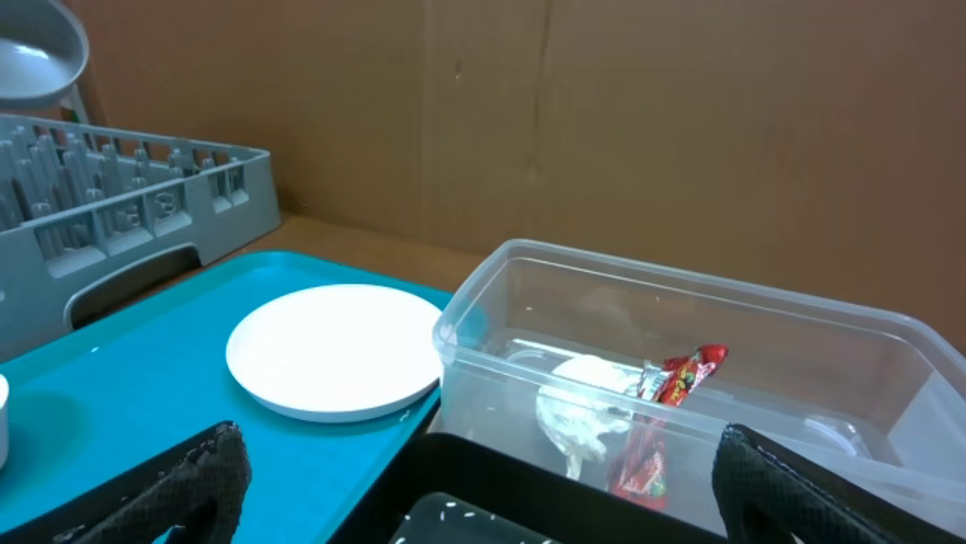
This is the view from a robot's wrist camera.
Q1. how far in front of the tool tip is the teal plastic tray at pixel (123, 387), along the approach
Answer in a sentence.
A1. Along the tool axis, the teal plastic tray sits beyond the tool tip by 22.5 cm.

Q2. Does the teal plastic tray sit on the left-hand side of the gripper in this picture? Write 1 for yes and 0 for no.
A2. 1

